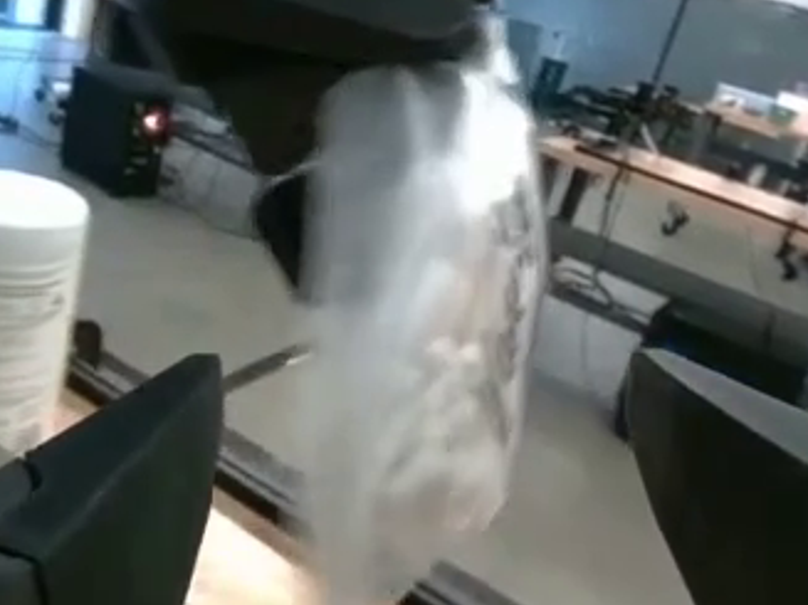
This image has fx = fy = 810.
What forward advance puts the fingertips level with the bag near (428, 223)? 1.3 inches
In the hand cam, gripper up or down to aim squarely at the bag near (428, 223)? Up
